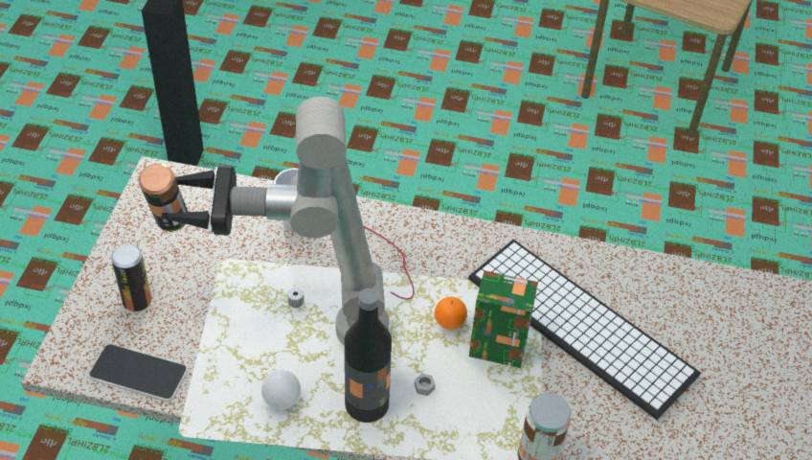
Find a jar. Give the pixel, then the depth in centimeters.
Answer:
(545,428), 173.8 centimeters

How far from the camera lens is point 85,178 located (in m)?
3.510

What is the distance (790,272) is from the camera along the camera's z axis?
132.14 inches

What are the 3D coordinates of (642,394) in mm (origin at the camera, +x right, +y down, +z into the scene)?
(408, 284, 1940)

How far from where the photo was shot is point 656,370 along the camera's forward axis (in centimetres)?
197.0

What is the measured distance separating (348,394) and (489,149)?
1904 mm

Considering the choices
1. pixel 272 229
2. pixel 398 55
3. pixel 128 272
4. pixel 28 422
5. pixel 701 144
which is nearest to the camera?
pixel 128 272

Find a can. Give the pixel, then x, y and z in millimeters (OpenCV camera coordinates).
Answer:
(131, 277), at (-479, 83, 1961)

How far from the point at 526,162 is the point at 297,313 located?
1.723 meters

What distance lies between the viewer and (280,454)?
2895mm

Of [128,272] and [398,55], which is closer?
[128,272]

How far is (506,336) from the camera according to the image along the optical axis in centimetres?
192.6

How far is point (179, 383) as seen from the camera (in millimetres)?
1932

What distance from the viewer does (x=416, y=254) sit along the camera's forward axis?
7.055ft

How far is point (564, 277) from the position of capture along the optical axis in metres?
2.105

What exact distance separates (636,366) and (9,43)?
279.2cm

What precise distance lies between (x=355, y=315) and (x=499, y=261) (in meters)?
0.342

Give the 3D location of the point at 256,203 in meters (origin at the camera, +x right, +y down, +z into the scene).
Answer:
(-0.228, -0.040, 1.704)
